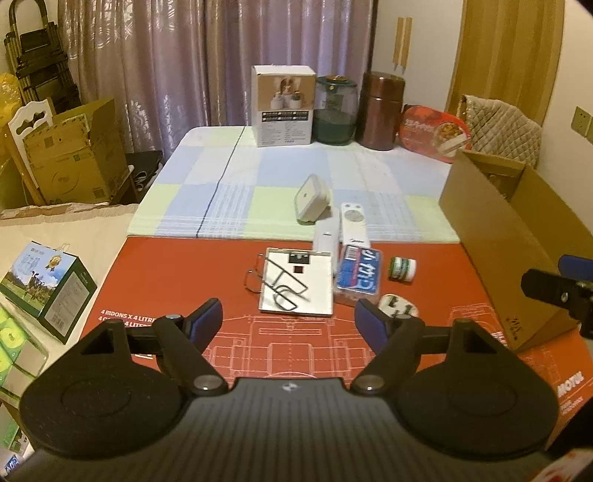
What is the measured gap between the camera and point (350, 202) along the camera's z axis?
1.628 ft

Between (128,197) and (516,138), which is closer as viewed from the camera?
(516,138)

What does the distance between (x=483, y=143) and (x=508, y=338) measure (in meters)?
0.668

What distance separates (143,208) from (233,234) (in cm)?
19.5

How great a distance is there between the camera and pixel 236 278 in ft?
1.188

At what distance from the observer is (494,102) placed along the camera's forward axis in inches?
24.13

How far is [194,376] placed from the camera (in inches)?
2.43

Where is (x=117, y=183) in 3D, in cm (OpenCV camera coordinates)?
(-78.1, -24.0, 106.9)

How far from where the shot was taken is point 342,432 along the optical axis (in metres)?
0.044

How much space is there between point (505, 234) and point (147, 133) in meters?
1.838

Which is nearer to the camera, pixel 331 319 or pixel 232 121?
pixel 331 319

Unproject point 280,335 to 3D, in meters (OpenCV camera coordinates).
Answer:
(-0.010, 0.113, 0.303)

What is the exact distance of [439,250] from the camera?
1.355 feet

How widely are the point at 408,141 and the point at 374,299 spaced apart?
531 mm

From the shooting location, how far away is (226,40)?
115.3cm

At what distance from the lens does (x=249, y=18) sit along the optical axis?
3.597 ft

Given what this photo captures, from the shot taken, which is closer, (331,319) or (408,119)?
(331,319)
